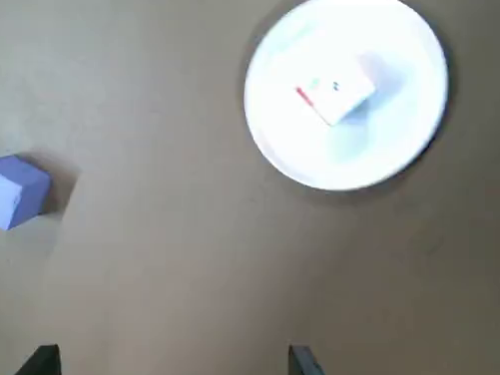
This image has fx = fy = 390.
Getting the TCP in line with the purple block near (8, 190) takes 204 millimetres left and 47 millimetres up.
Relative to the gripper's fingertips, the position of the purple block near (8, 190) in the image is higher.
